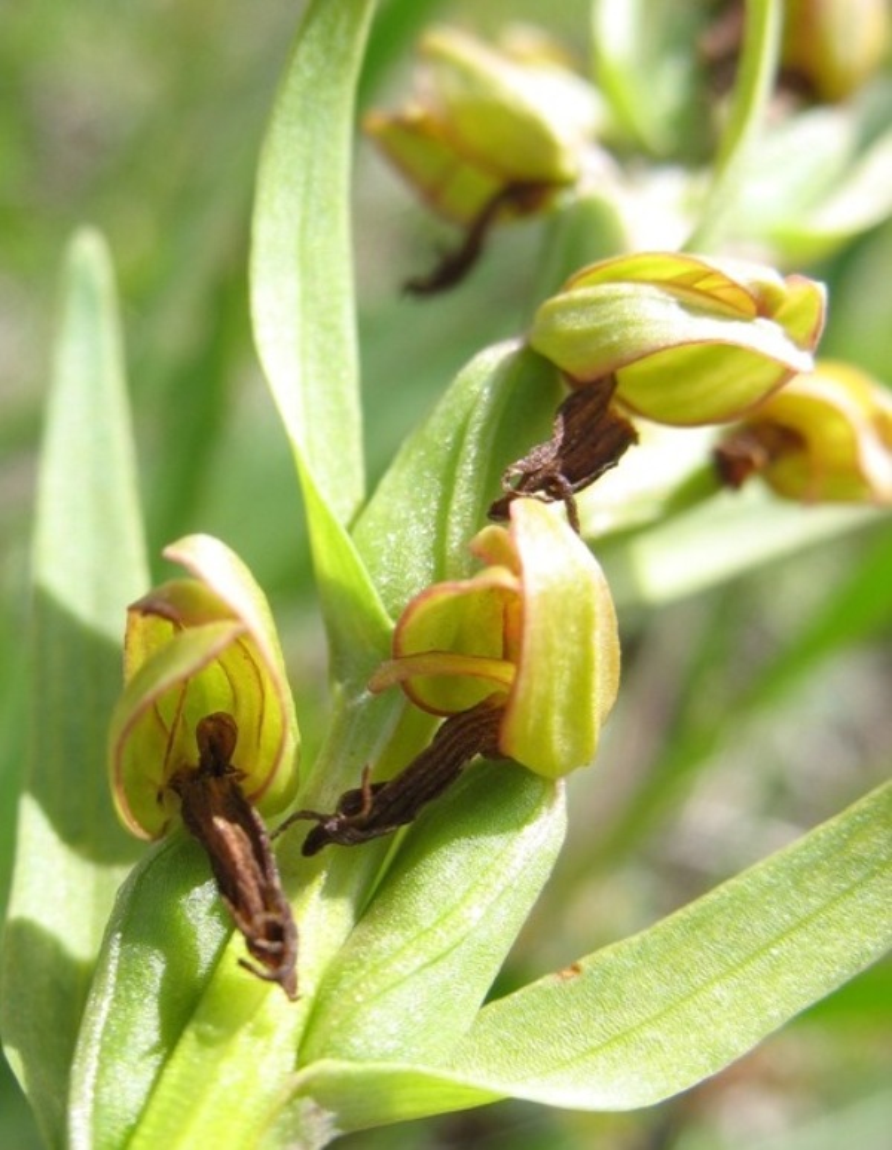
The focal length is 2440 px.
- Depth estimate for the brown flower part at 240,852, please. Answer in cm.
- About 5.2 centimeters.
- Depth estimate for the green leaf at 653,994, please. Answer in cm.
- About 5.2 centimeters.
- Depth estimate for the surface at 674,280, please. Answer in cm.
- About 5.6 centimeters.
- Depth estimate for the surface at 214,617, please. Answer in cm.
- About 5.1 centimeters.
- Depth estimate for the surface at 369,811, please. Answer in cm.
- About 5.2 centimeters.
- Depth estimate for the surface at 683,960, please. Answer in cm.
- About 5.2 centimeters.
